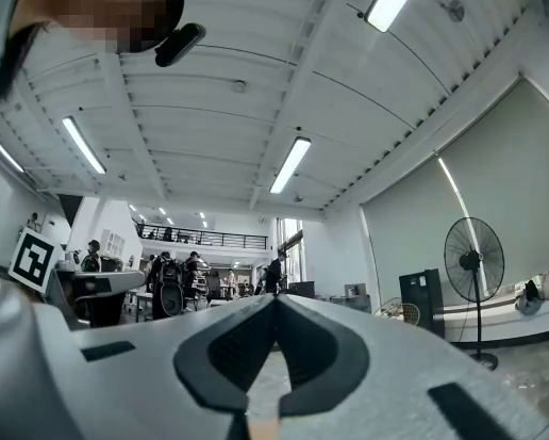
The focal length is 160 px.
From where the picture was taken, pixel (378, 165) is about 7.9 ft away.
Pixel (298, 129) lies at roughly 6.1 ft from the camera.
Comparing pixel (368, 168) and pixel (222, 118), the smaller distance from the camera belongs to pixel (222, 118).
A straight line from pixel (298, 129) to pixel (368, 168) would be 5.2 ft long.
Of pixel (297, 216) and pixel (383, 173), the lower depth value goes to pixel (383, 173).
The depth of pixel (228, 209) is 11.3 ft.
